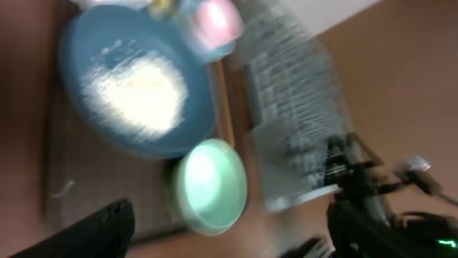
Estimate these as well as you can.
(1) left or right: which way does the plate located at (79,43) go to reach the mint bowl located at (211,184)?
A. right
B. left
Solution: A
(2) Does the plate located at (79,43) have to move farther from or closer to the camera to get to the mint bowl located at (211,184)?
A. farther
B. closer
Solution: A
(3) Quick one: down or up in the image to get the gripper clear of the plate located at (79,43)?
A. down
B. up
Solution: A
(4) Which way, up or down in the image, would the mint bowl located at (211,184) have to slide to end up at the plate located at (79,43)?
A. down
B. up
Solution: B
